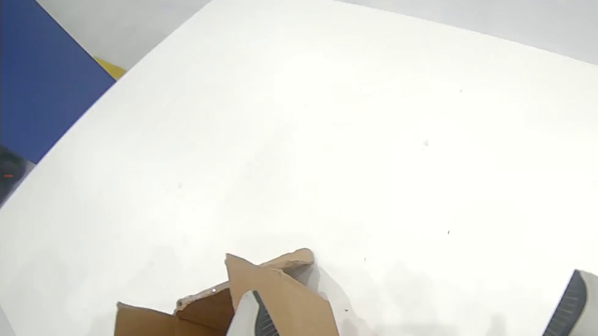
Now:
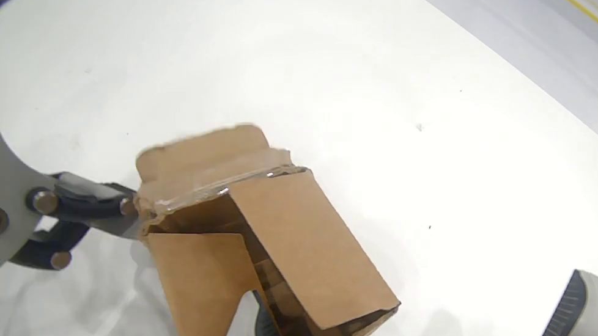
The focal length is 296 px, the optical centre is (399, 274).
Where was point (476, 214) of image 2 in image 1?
[492, 206]
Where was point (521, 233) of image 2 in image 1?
[546, 211]
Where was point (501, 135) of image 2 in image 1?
[509, 118]
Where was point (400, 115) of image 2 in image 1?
[405, 138]
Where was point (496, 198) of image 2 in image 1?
[512, 184]
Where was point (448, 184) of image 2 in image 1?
[459, 187]
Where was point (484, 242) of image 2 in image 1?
[505, 231]
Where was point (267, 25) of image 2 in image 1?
[286, 105]
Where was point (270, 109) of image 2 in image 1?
[300, 174]
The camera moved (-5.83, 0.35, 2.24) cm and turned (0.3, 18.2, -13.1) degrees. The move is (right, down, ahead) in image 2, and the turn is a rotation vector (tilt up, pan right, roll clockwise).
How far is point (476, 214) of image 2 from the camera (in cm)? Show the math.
Match in image 1: (492, 206)
Lens distortion: small
With the camera's turn undone = (492, 206) rotated by (-0.3, -18.2, 13.1) degrees = (408, 222)
Parallax in x = 408 - 476 = -68 px
Pixels from centre = 408 - 399 = 9 px
Depth = (focal length * move right - pixels from centre * move ahead) / parallax = (296 * (-5.83) - 9 * 2.24) / (-68) = (-1725.68 - 20.16) / (-68) = -1745.84 / (-68) = 25.7 cm
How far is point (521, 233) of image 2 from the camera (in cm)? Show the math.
Match in image 1: (546, 211)
Lens distortion: small
With the camera's turn undone = (546, 211) rotated by (-0.3, -18.2, 13.1) degrees = (451, 240)
Parallax in x = 451 - 521 = -70 px
Pixels from centre = 451 - 399 = 52 px
Depth = (focal length * move right - pixels from centre * move ahead) / parallax = (296 * (-5.83) - 52 * 2.24) / (-70) = (-1725.68 - 116.48) / (-70) = -1842.16 / (-70) = 26.3 cm
